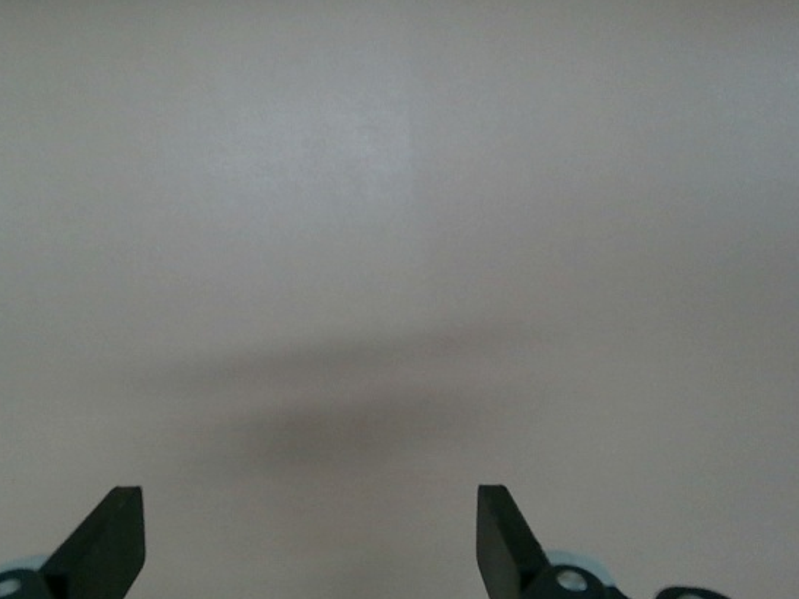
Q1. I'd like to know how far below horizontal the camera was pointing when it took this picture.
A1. 80 deg

